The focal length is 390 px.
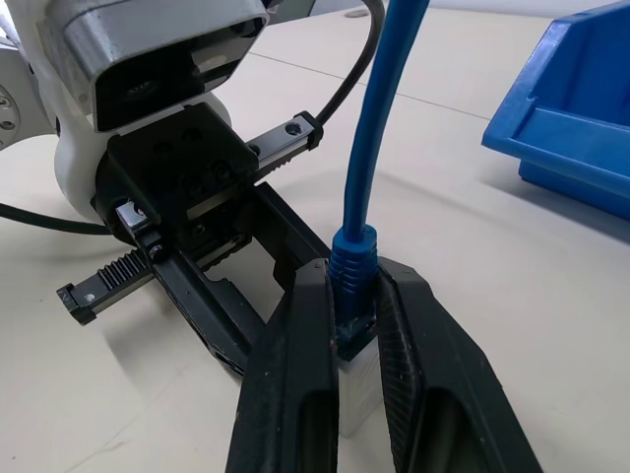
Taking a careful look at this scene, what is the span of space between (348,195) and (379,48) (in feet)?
0.091

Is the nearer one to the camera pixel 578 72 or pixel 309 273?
pixel 309 273

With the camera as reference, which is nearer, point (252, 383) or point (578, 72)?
point (252, 383)

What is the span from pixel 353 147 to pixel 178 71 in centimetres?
5.3

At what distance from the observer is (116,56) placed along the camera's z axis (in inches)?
2.95

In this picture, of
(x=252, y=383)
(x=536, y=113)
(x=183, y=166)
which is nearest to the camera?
(x=252, y=383)

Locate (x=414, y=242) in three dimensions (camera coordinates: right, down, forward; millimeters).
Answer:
(53, 3, 196)

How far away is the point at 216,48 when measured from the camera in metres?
0.094

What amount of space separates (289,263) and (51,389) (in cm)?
10.6

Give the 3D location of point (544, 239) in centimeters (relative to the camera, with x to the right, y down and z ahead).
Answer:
(11.7, 0.2, 19.1)

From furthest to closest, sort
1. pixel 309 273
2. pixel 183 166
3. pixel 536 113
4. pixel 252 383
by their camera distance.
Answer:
pixel 536 113
pixel 183 166
pixel 309 273
pixel 252 383

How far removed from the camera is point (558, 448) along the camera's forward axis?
0.393ft

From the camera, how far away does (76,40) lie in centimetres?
7.6

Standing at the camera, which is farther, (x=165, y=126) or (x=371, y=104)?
(x=165, y=126)

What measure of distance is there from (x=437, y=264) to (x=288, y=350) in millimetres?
136

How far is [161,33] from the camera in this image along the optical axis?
0.254 feet

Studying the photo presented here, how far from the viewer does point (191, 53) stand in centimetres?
8.9

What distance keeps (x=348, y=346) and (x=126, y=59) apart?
7.9 centimetres

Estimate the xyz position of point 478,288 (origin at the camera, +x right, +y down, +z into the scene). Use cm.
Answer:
(7.5, 2.3, 17.2)

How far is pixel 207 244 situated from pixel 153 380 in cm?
6.0

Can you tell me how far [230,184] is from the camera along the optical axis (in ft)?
0.397

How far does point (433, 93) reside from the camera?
341 mm

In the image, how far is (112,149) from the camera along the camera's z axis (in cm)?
11.7
